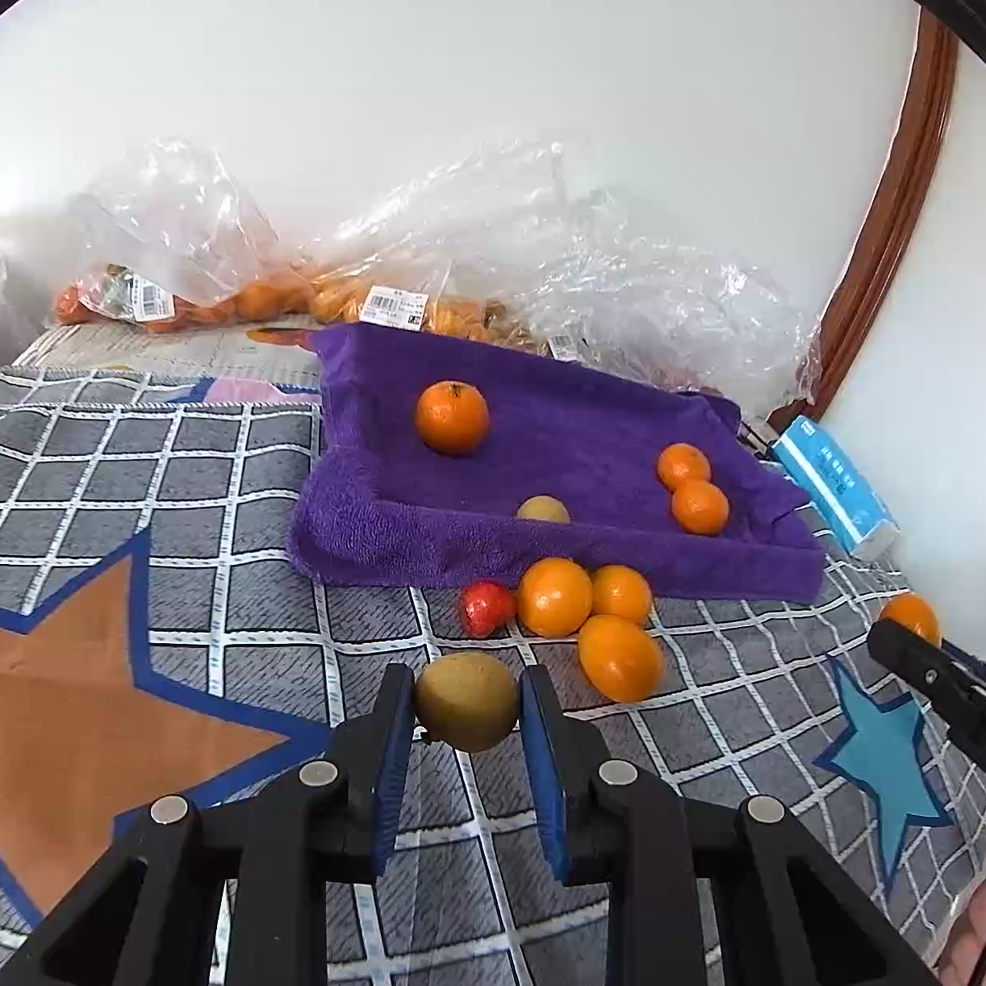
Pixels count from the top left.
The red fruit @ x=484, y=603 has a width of 2.3 cm.
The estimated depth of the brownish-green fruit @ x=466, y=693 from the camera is 10.8 cm.
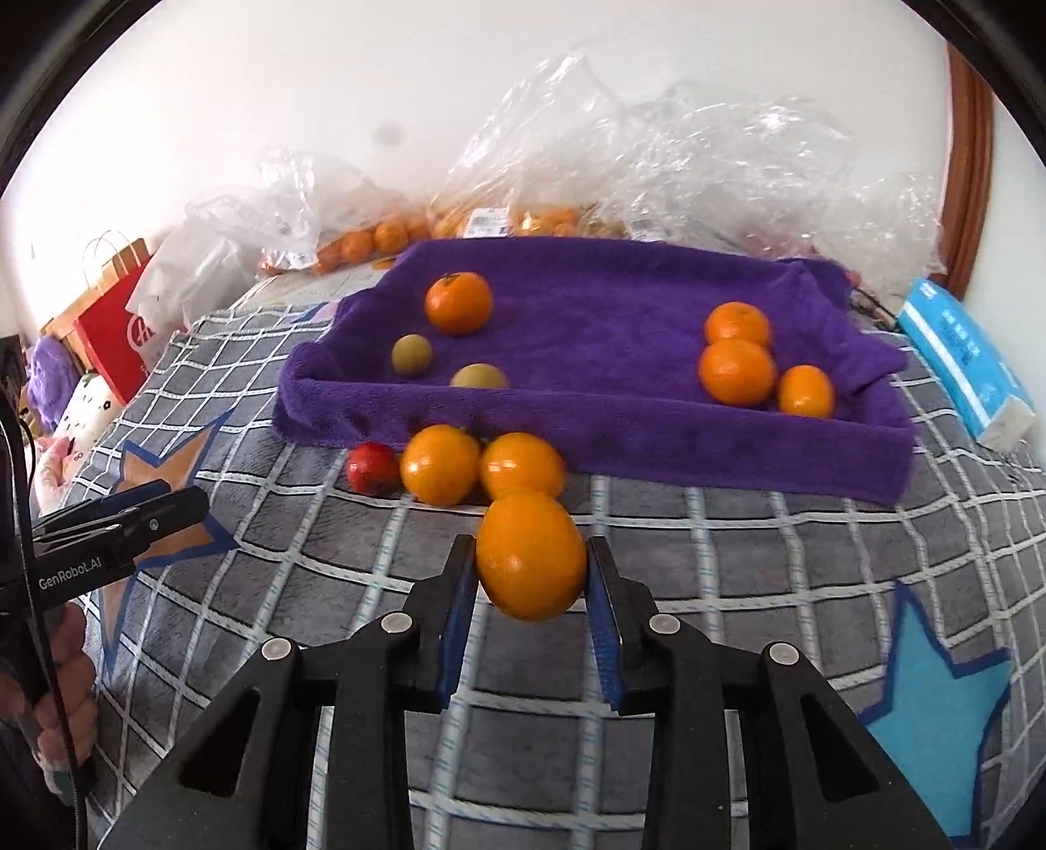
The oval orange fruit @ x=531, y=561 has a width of 3.0 cm.
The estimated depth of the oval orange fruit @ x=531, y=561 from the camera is 10.1 cm.
